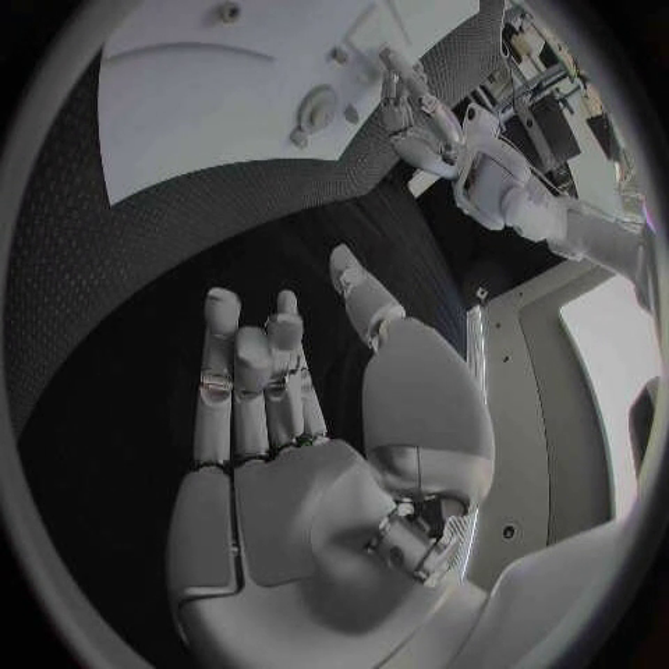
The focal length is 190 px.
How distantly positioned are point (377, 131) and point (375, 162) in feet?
0.547

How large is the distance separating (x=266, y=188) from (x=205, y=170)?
0.133 metres

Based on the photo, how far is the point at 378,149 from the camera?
0.409 meters

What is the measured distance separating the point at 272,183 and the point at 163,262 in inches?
7.90

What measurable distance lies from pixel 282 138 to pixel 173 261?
0.213 m

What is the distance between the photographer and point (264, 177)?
0.796ft

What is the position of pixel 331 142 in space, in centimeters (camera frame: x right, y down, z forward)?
(0.4, -27.5, 27.2)

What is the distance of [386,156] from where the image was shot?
48.7 cm

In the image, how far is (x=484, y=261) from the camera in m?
2.388

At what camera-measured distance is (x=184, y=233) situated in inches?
7.88

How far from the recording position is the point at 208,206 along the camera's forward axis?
20.3 centimetres

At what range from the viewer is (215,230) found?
25.4cm

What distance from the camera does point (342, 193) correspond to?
1.746 ft

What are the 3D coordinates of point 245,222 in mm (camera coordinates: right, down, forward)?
(-154, -166, 305)

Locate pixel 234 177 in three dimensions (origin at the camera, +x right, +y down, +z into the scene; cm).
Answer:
(-12.5, -16.7, 19.9)

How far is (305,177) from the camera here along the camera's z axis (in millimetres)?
327
